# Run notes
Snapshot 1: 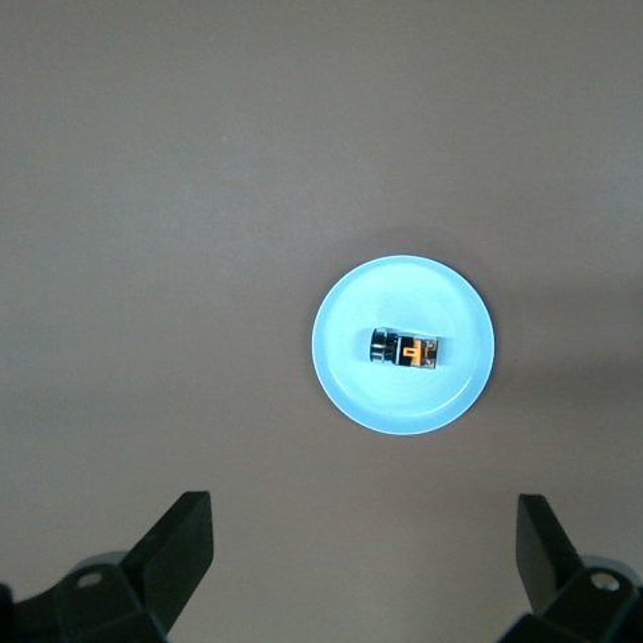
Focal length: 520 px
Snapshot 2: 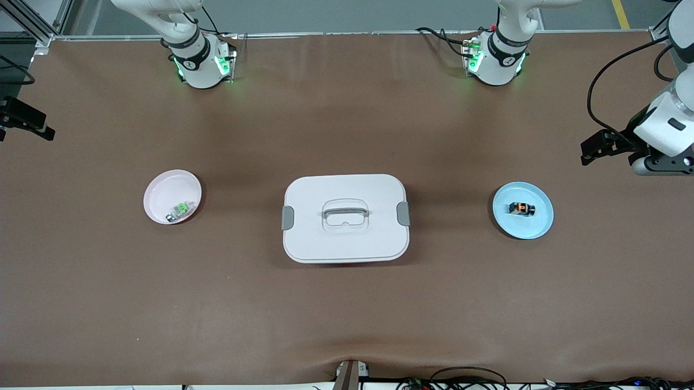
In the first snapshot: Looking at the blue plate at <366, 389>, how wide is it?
The blue plate at <366, 389> is approximately 18.7 cm in width.

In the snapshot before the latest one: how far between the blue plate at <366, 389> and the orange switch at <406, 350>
The estimated distance from the orange switch at <406, 350> to the blue plate at <366, 389> is 7.4 cm.

